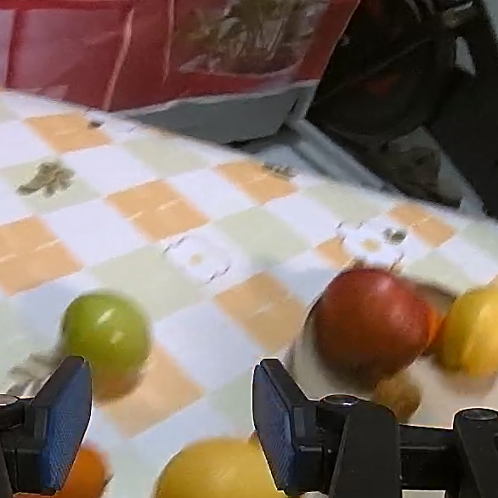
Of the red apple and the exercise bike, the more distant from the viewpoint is the exercise bike.
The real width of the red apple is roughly 6.9 cm.
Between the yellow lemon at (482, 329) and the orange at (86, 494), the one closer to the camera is the orange.
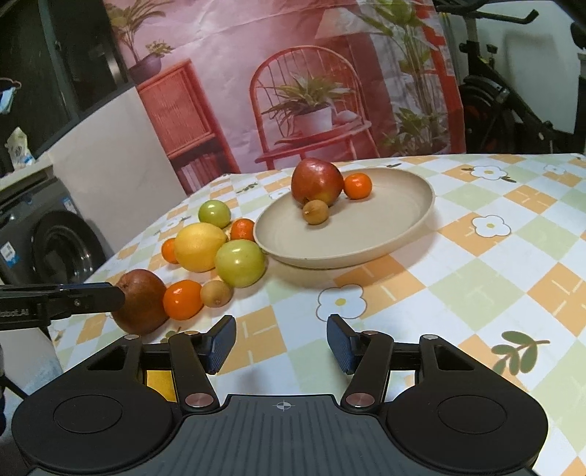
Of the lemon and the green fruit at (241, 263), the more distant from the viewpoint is the lemon.
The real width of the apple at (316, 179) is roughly 6.3 cm.
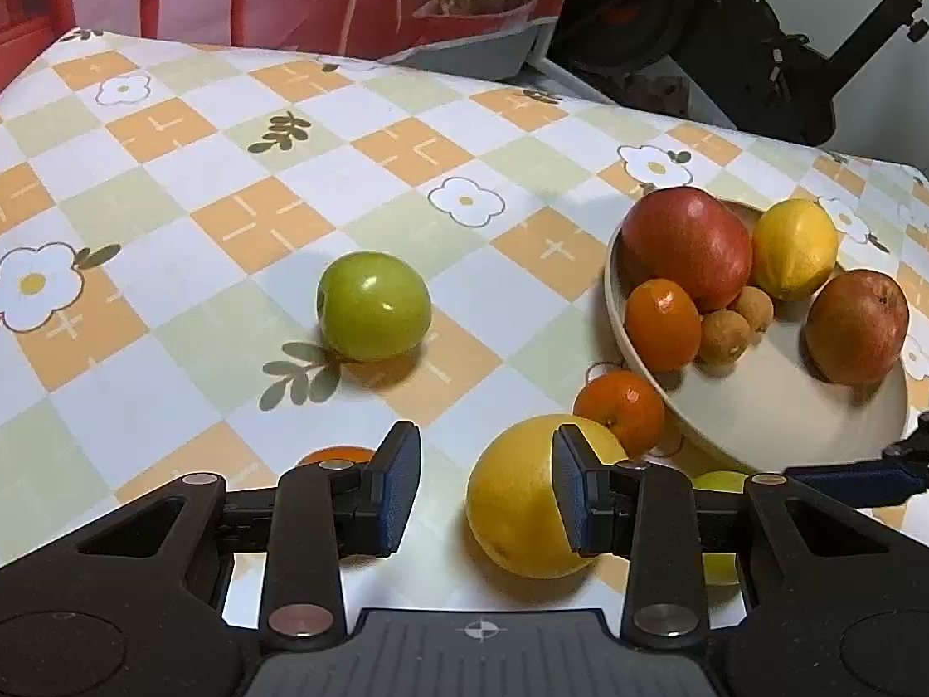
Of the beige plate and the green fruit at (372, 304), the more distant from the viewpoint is the beige plate.
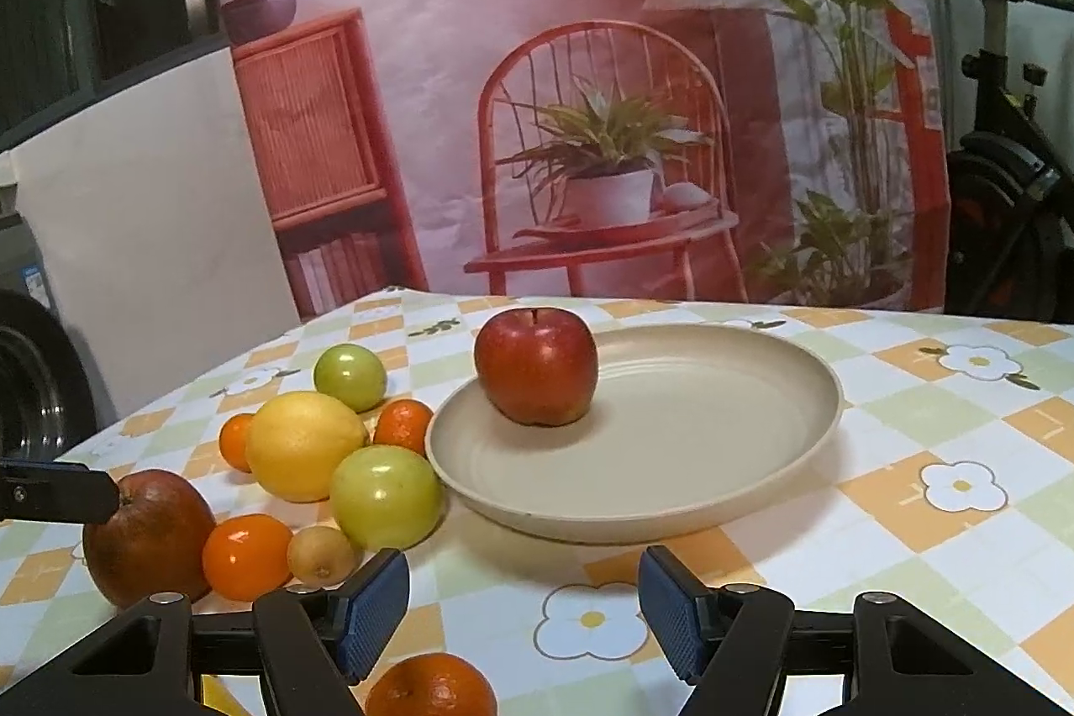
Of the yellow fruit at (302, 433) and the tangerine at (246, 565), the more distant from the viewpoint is the yellow fruit.
